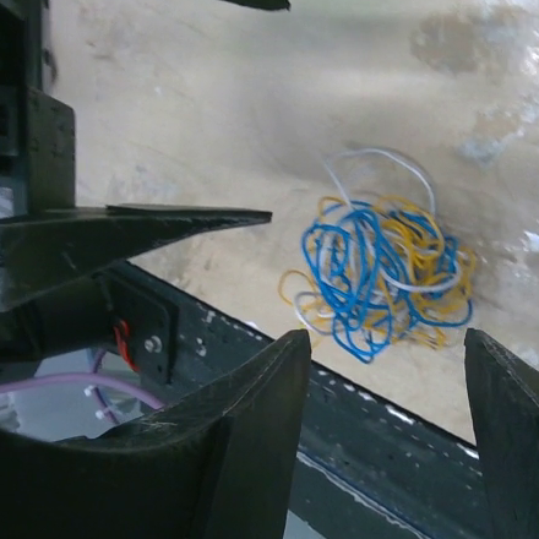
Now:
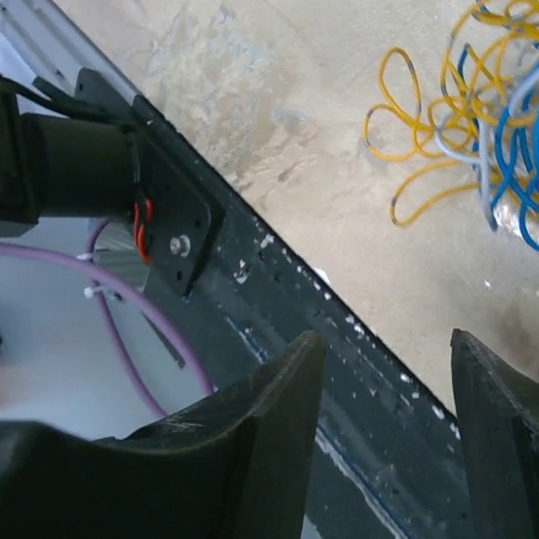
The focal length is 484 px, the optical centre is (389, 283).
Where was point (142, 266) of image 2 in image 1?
[134, 376]
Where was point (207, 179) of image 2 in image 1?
[160, 289]
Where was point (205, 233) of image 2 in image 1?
[167, 328]
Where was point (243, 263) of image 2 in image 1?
[200, 340]
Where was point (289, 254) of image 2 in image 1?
[227, 319]
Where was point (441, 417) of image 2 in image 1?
[353, 390]
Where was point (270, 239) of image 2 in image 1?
[212, 314]
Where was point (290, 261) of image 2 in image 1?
[229, 324]
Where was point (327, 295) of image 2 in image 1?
[259, 337]
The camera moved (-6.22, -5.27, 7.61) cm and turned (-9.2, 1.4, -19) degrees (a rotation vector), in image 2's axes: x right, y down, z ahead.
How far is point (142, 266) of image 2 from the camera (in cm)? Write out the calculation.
In image 1: (134, 376)
Lens distortion: small
With the camera's turn undone = (134, 376) rotated by (9.2, -1.4, 19) degrees = (116, 209)
Shift in y = 209 - 266 = -57 px
Pixels from centre = 209 - 283 = -74 px
Depth = (focal length × move down - pixels from centre × move ahead) / shift = (484 × (-5.27) - (-74) × 7.61) / (-57) = (-2550.68 - (-563.14)) / (-57) = -1987.54 / (-57) = 34.9 cm
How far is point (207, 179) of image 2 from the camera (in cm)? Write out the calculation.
In image 1: (160, 289)
Lens distortion: small
With the camera's turn undone = (160, 289) rotated by (9.2, -1.4, 19) degrees = (164, 132)
Shift in y = 132 - 179 = -47 px
Pixels from centre = 132 - 283 = -151 px
Depth = (focal length × move down - pixels from centre × move ahead) / shift = (484 × (-5.27) - (-151) × 7.61) / (-47) = (-2550.68 - (-1149.11)) / (-47) = -1401.57 / (-47) = 29.8 cm
